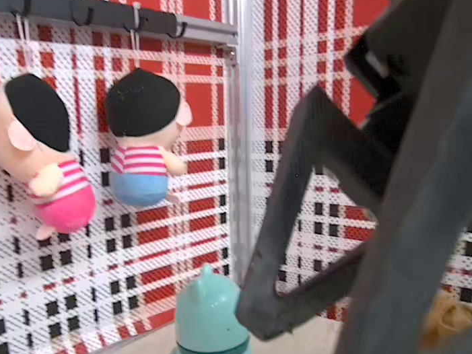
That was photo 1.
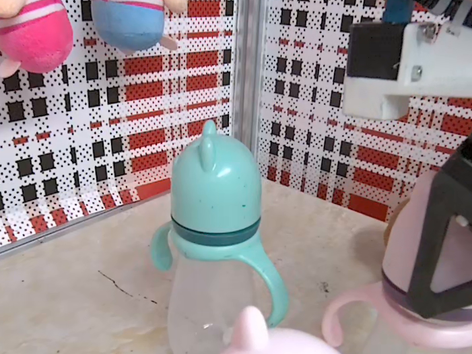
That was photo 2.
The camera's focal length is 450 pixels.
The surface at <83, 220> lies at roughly 630 millimetres from the camera.
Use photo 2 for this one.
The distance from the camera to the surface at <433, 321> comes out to 252 millimetres.
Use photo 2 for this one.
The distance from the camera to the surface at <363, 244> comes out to 601 millimetres.
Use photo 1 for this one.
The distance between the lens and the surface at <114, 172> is 660 millimetres.
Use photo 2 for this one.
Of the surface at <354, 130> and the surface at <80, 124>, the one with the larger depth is the surface at <354, 130>.
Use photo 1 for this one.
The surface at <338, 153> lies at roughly 148 millimetres from the camera.
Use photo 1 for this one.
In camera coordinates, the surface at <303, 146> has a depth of 145 millimetres.
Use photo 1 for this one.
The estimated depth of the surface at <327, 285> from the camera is 138 millimetres.
